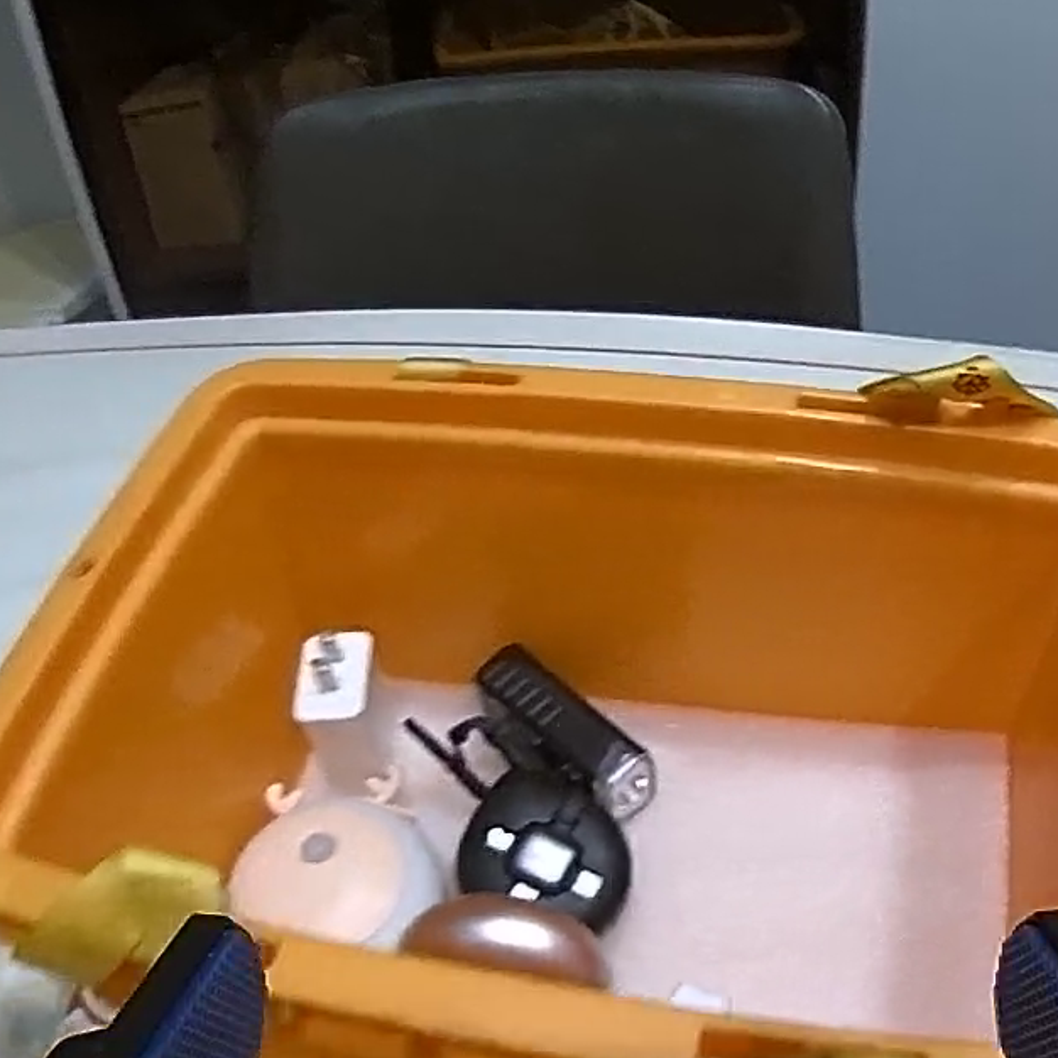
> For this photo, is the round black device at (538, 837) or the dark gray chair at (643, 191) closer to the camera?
the round black device
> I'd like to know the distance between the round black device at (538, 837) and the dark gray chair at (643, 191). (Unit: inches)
16.8 inches
